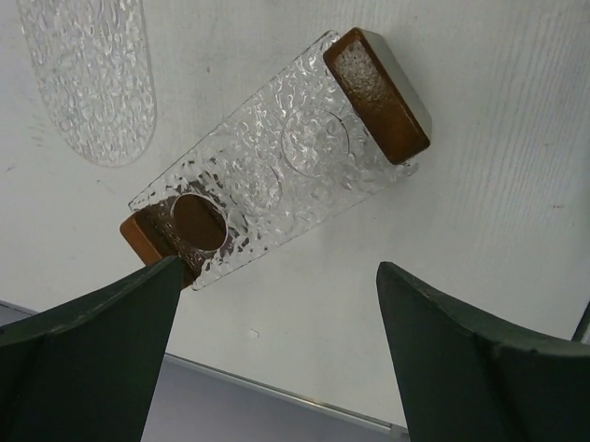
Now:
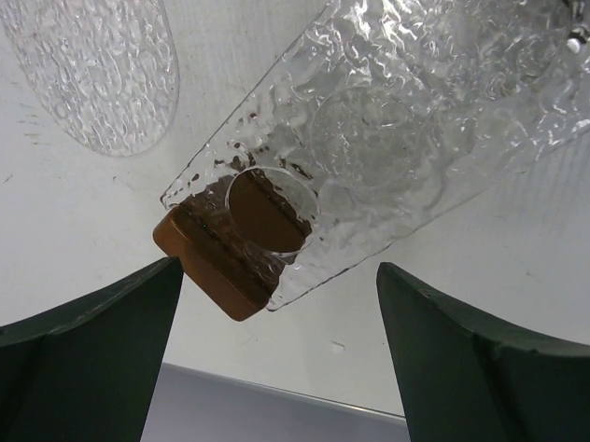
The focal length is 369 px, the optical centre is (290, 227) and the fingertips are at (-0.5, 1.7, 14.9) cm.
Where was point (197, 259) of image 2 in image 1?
[148, 249]
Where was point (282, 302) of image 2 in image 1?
[202, 284]
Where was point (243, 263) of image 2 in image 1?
[178, 254]
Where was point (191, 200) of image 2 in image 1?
[149, 207]
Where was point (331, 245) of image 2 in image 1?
[233, 249]
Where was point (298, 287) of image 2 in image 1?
[212, 275]
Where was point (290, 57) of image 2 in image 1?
[214, 134]
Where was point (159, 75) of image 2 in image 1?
[142, 114]
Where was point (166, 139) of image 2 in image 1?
[141, 159]
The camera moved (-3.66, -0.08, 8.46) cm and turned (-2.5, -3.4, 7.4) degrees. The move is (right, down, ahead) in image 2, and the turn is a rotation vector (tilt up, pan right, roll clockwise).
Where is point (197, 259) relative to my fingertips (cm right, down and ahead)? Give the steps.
In image 1: (148, 249)
Lens distortion: small, but the parallax is too slight for a reliable depth
Depth by eye ≈ 15.8 cm
Right of the camera = (x - centre x) × depth / focal length = (197 - 290) × 15.8 / 369 = -4.0 cm
Down from the camera = (y - centre y) × depth / focal length = (259 - 227) × 15.8 / 369 = 1.4 cm
From the fingertips = (right, down, depth) - fingertips = (-4.0, 1.4, 15.8) - (-0.5, 1.7, 14.9) = (-3.5, -0.3, 0.9) cm
Would closing now pinch that exact spot? maybe
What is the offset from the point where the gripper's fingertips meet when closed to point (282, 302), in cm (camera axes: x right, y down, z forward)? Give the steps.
In image 1: (202, 284)
Lens distortion: small
With the camera's turn undone = (202, 284) rotated by (2.5, 3.4, -7.4) degrees = (232, 276)
Parallax in x = 232 - 282 = -50 px
Pixels from centre = 232 - 290 = -58 px
Depth = (focal length × move right - pixels from centre × move ahead) / parallax = (369 × (-3.66) - (-58) × 8.46) / (-50) = (-1350.54 - (-490.68)) / (-50) = -859.86 / (-50) = 17.2 cm
Right of the camera = (x - centre x) × depth / focal length = (282 - 290) × 17.2 / 369 = -0.4 cm
Down from the camera = (y - centre y) × depth / focal length = (302 - 227) × 17.2 / 369 = 3.5 cm
From the fingertips = (right, down, depth) - fingertips = (-0.4, 3.5, 17.2) - (-0.5, 1.7, 14.9) = (0.1, 1.8, 2.3) cm
Would closing now pinch that exact spot? no
